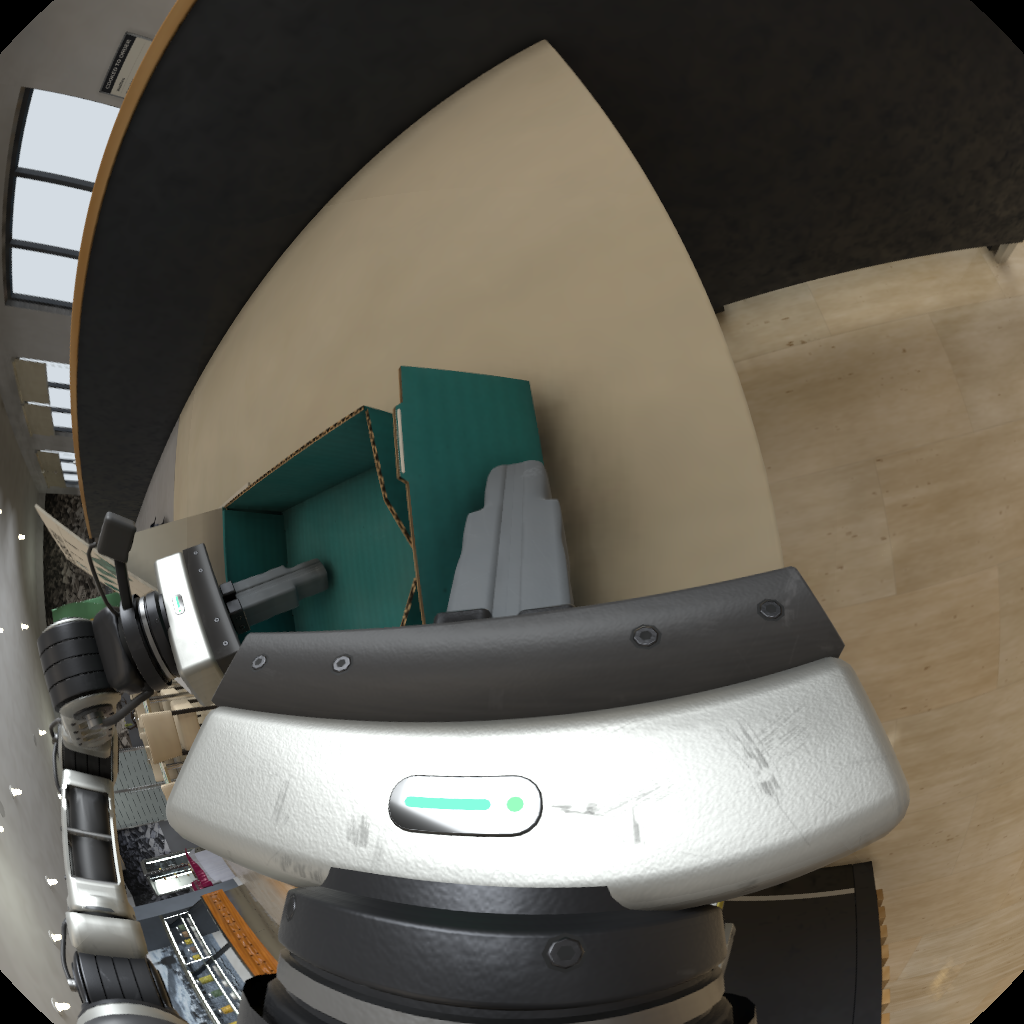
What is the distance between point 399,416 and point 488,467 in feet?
0.129

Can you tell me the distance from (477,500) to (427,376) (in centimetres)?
5.1

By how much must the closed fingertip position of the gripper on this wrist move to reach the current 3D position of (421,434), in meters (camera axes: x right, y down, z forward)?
(-0.036, -0.018, -0.009)

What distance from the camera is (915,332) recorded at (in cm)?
56.7

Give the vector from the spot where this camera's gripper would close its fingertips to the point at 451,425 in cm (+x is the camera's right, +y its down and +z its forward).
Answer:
(-2.6, -2.3, -0.1)

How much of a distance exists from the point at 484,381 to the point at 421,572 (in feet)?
0.271

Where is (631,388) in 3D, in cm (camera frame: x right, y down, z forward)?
(5.5, -5.7, 17.9)

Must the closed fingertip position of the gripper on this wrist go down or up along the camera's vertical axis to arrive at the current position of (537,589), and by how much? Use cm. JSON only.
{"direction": "down", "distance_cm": 2.6}

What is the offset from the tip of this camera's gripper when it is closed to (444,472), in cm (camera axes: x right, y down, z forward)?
(-2.7, -0.5, -0.6)

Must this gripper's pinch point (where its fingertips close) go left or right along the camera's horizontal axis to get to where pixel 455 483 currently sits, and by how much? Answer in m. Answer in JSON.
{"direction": "left", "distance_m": 0.024}

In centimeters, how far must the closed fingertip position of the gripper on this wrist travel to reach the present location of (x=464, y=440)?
2.8

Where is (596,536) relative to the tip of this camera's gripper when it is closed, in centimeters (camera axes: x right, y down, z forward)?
(3.5, 2.1, 3.4)

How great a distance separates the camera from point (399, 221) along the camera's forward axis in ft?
0.966

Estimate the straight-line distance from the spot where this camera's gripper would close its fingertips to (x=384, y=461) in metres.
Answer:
0.072

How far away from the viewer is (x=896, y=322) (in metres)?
0.595

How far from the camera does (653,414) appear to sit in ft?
0.568

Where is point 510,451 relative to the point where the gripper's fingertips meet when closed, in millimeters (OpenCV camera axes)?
(-4, -15, 13)

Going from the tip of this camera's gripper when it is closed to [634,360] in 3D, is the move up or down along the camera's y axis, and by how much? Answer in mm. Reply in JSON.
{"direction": "up", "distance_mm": 61}

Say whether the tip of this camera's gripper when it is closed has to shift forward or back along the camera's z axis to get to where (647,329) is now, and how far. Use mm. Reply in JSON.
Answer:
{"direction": "forward", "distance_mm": 22}

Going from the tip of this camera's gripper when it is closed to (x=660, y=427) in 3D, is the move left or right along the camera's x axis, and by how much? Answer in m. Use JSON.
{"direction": "right", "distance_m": 0.062}
